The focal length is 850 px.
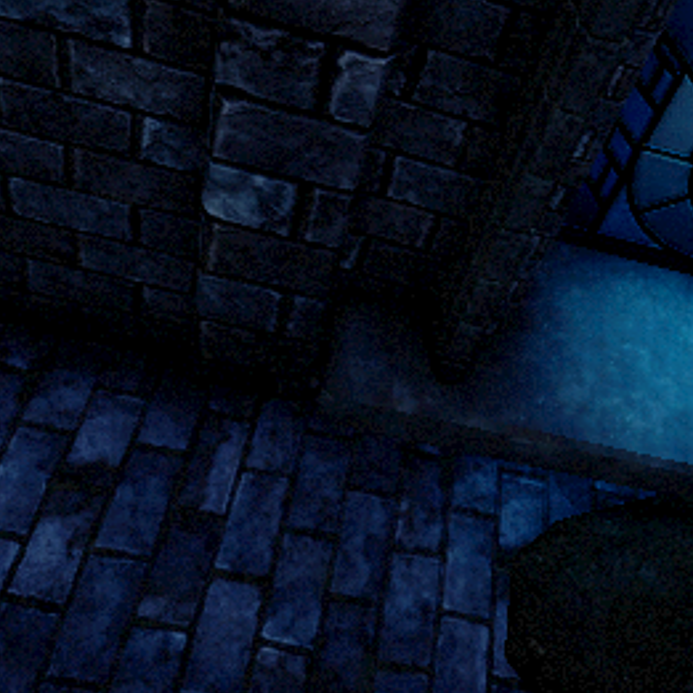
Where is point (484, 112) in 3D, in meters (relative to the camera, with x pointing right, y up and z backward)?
(0.37, 0.63, -2.18)

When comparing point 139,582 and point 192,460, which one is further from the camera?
point 192,460

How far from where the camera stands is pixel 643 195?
2.80 m

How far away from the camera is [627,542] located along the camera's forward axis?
10.1 feet

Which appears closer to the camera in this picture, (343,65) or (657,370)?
(343,65)

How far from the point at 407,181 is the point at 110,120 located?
843 mm

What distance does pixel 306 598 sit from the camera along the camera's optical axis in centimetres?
291

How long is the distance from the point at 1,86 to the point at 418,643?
2087 millimetres

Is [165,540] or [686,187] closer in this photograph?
[686,187]

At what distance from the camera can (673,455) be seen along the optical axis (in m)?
2.70

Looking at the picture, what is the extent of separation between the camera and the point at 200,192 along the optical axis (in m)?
2.61

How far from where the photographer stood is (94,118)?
245 cm

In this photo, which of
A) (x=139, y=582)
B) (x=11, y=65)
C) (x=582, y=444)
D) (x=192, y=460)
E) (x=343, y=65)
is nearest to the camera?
(x=343, y=65)

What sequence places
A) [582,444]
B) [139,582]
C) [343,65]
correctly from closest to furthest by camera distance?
1. [343,65]
2. [582,444]
3. [139,582]

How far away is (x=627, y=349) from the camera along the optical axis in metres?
2.87

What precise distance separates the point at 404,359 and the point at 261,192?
27.4 inches

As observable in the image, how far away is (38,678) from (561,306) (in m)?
1.93

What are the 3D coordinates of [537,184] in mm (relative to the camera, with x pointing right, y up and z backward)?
(469, 396, -1987)

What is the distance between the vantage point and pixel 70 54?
7.50ft

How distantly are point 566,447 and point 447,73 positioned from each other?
127 centimetres

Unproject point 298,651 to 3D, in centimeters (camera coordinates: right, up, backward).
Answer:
(-12, -92, -281)

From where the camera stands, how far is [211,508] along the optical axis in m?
3.03

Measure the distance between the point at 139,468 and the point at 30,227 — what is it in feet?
2.86
